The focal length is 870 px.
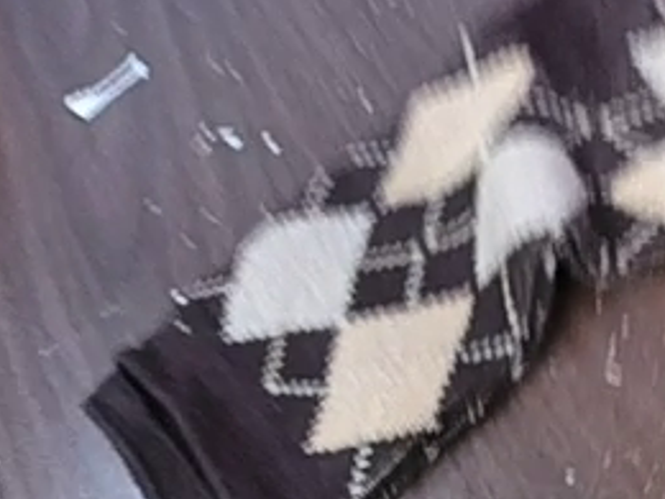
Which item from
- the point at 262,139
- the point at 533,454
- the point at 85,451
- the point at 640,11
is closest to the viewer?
the point at 533,454

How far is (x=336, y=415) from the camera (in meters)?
0.206

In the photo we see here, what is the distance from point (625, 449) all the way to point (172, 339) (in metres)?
0.120

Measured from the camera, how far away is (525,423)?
19.9 cm

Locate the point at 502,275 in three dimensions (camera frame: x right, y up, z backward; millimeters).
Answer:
(39, -6, -199)

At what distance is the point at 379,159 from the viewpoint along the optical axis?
0.239m

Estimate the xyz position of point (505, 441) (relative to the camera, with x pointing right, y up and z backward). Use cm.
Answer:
(4.0, -4.6, -19.9)

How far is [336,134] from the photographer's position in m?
0.262

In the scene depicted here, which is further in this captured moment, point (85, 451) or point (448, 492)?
point (85, 451)

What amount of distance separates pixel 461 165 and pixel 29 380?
146 millimetres

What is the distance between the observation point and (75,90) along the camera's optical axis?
1.040 ft

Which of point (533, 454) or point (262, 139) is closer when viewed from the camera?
point (533, 454)

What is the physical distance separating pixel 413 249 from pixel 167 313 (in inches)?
3.03

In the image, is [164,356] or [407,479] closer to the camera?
[407,479]

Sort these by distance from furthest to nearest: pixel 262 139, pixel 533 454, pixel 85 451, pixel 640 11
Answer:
pixel 262 139 > pixel 85 451 > pixel 640 11 > pixel 533 454

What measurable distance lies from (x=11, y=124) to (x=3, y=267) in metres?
0.067

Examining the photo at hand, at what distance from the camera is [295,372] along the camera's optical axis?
0.217m

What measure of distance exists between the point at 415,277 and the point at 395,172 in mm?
33

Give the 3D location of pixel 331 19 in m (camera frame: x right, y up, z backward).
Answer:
(-0.001, 0.078, -0.287)

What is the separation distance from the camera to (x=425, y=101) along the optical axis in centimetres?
24.1

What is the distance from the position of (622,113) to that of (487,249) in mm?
53

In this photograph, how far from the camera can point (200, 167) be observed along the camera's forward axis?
275mm

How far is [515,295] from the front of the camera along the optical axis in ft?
0.637
